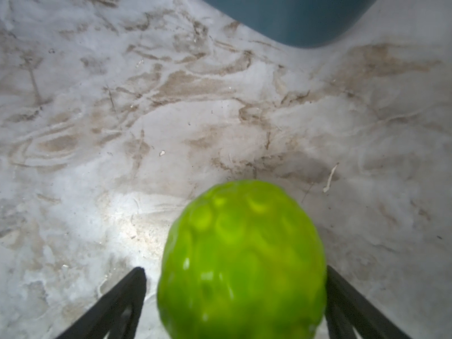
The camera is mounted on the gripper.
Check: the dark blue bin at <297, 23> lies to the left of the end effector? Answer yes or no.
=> No
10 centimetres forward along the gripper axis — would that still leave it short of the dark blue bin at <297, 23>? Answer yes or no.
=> No
